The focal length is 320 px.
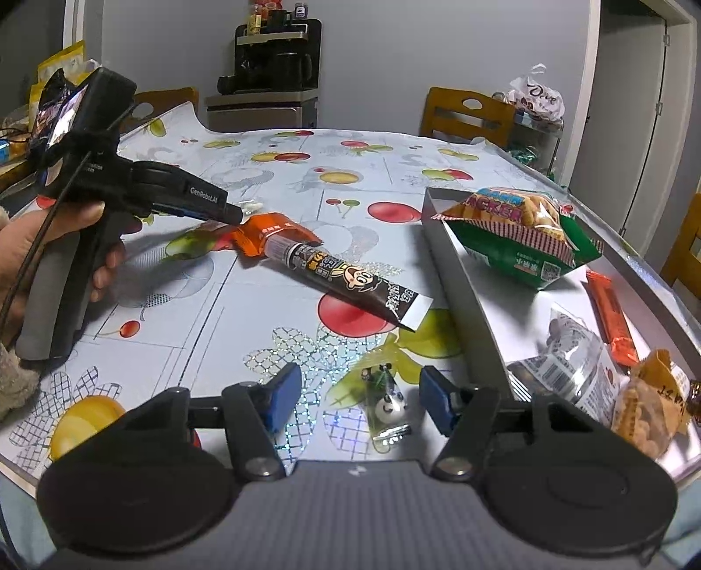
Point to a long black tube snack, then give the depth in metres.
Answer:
(345, 281), 0.223 metres

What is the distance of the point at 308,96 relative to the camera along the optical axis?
1150 mm

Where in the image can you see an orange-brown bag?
(653, 402)

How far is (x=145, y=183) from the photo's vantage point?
163 mm

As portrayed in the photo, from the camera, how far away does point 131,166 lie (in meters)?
0.156

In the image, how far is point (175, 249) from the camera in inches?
10.66

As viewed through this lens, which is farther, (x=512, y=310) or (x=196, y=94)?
(x=196, y=94)

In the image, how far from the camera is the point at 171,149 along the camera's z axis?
0.558 metres

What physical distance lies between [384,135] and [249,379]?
694 millimetres

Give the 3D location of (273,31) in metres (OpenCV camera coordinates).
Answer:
(-0.362, -1.137, 1.045)

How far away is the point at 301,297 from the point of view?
0.228 metres

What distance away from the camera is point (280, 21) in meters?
1.019

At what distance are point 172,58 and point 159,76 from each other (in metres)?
0.128

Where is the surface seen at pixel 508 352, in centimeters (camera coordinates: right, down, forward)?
(9.9, 3.9, 19.2)

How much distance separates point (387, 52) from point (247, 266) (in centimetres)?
144.9

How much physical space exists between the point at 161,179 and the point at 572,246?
0.311 m

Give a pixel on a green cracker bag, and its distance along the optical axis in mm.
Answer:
(521, 236), 204 mm

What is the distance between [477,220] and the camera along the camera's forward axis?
0.224 metres

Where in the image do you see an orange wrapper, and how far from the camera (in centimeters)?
(267, 231), 26.0 centimeters

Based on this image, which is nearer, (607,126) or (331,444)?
(331,444)

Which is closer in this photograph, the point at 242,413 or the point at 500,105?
the point at 242,413

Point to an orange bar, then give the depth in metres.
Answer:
(610, 317), 0.207 metres
